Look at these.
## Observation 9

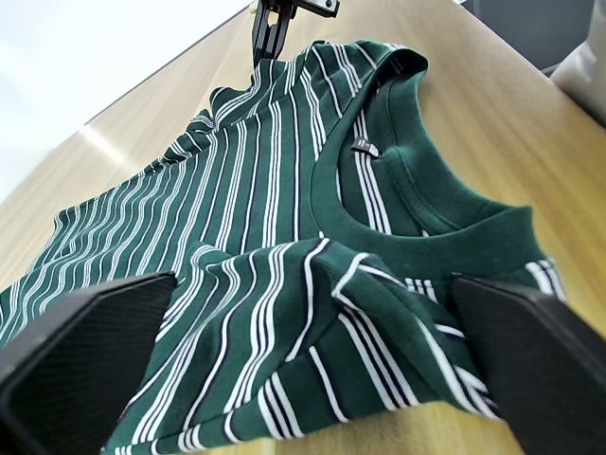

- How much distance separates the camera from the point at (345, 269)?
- 4.0 in
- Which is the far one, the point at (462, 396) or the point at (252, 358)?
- the point at (252, 358)
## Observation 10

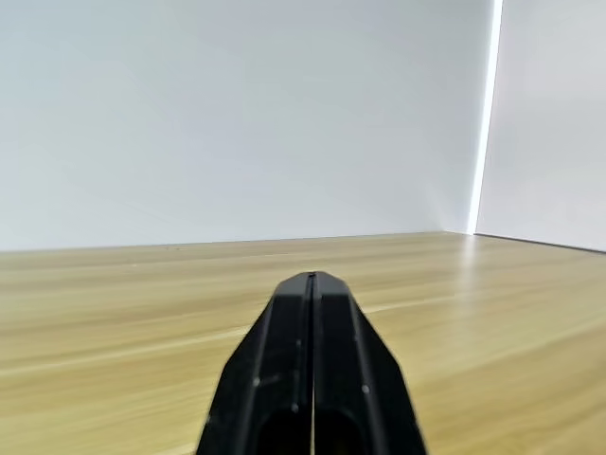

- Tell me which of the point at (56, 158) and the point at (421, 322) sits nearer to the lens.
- the point at (421, 322)
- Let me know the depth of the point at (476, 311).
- 12.7 in
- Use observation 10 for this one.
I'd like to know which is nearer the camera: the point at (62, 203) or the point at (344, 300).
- the point at (344, 300)
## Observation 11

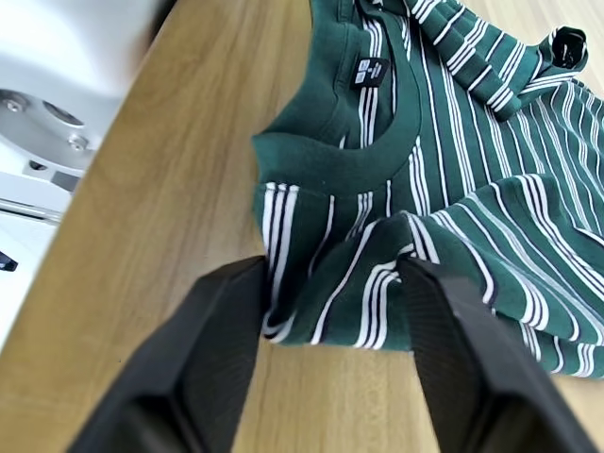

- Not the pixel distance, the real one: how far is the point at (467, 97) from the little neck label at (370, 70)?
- 3.5 in
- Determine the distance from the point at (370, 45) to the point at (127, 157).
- 6.2 in
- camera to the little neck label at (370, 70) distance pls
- 6.6 in
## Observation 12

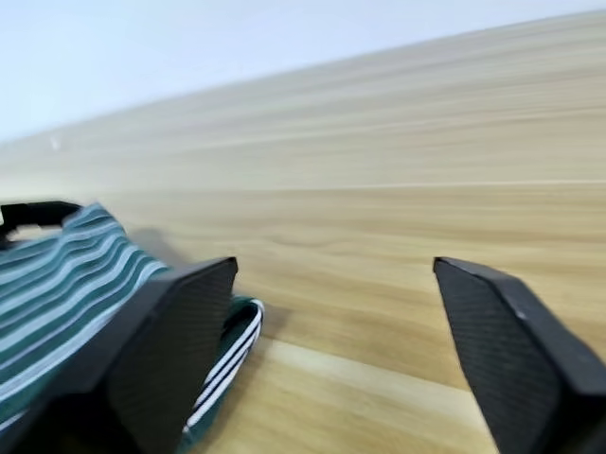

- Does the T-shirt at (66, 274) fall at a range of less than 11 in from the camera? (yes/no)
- yes
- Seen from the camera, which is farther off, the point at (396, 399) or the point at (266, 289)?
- the point at (266, 289)
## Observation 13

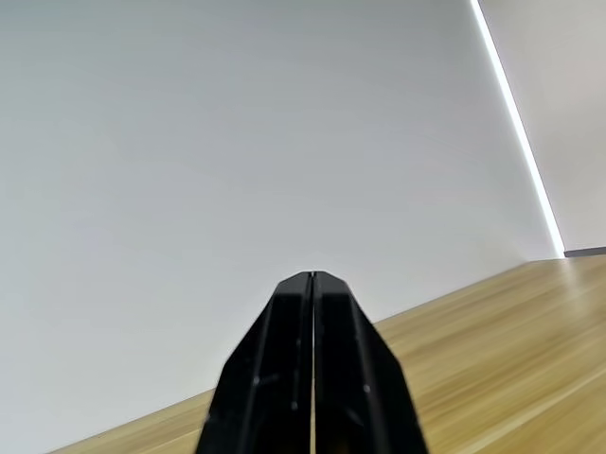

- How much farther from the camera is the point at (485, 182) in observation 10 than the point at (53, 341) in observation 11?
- 32.0 in
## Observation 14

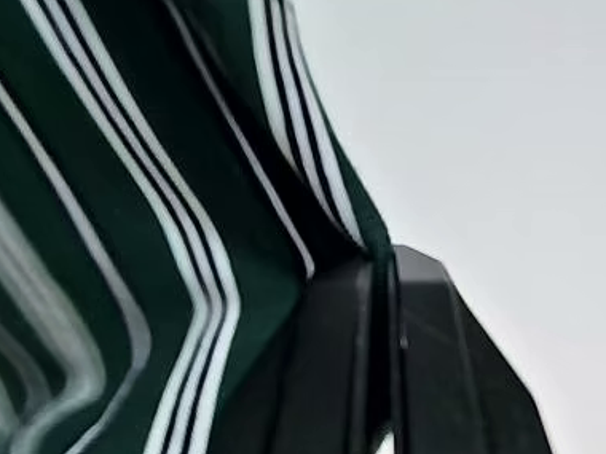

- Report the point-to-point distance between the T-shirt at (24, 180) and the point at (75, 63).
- 1.3 in
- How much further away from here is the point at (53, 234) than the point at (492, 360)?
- 2.9 in
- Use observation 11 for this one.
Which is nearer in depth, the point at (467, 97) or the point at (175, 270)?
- the point at (175, 270)
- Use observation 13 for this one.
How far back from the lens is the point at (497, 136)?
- 32.7 in
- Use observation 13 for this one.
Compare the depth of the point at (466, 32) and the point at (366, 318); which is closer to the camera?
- the point at (366, 318)
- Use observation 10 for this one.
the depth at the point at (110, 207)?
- 21.7 in
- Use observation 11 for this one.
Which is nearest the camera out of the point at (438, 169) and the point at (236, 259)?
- the point at (236, 259)
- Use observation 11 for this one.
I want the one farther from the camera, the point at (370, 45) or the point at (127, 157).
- the point at (370, 45)
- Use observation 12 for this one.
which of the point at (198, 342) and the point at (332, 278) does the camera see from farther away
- the point at (332, 278)
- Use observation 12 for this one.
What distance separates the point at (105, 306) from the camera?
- 7.2 in
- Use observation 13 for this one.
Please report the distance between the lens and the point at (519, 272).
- 30.4 in
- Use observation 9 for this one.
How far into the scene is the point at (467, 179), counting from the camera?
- 5.0 in
